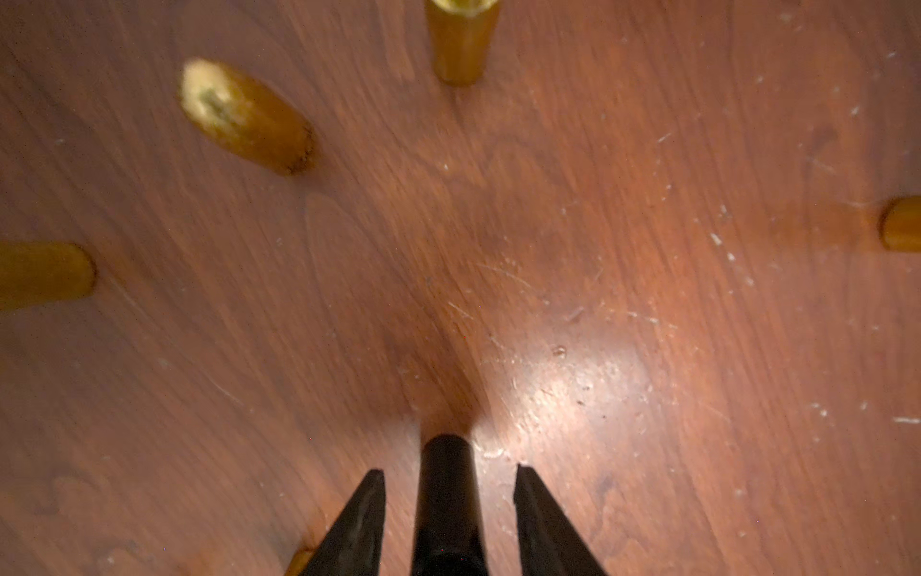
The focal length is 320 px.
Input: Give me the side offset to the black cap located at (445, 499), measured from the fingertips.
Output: left by 0.2 centimetres
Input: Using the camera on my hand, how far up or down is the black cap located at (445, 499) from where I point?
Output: down by 0.5 centimetres
